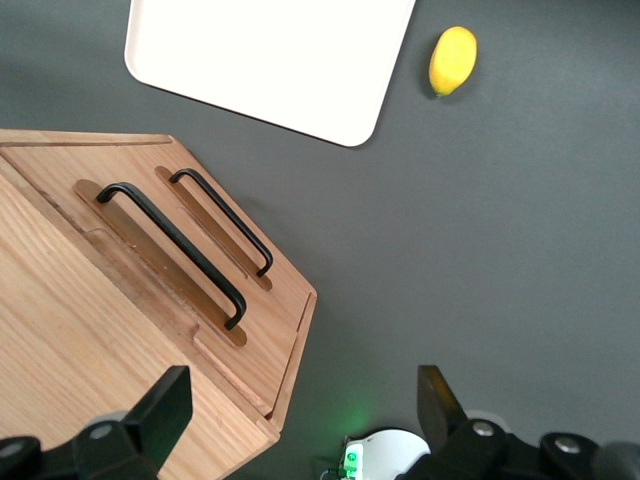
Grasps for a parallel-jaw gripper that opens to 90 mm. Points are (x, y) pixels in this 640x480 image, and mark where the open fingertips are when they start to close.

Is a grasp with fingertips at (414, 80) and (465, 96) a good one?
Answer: No

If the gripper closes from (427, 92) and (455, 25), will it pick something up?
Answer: Yes

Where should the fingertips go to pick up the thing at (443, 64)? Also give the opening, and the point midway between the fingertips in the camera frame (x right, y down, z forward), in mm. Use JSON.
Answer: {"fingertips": [[423, 55], [475, 72]], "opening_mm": 74, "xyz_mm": [170, -240, 521]}

